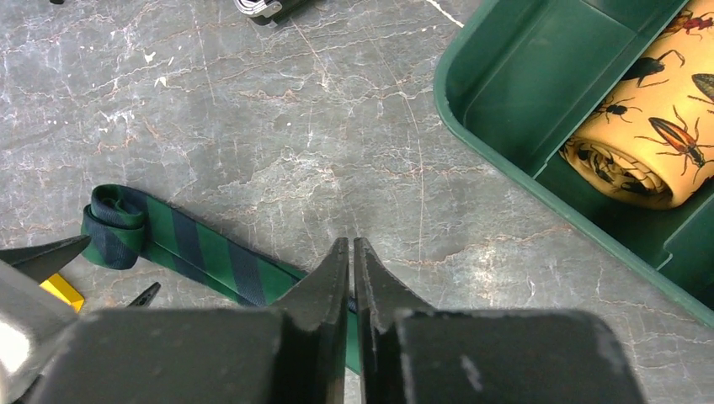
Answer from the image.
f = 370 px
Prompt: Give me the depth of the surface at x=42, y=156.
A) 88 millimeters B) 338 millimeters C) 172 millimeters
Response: B) 338 millimeters

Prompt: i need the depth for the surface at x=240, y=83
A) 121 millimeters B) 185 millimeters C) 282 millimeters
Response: C) 282 millimeters

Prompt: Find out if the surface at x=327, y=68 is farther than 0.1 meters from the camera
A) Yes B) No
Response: A) Yes

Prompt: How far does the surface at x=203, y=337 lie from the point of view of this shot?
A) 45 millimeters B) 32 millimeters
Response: B) 32 millimeters

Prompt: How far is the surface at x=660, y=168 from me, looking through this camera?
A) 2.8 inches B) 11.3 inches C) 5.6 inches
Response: C) 5.6 inches

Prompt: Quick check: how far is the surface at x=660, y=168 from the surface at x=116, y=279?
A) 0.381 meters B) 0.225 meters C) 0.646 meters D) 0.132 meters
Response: A) 0.381 meters

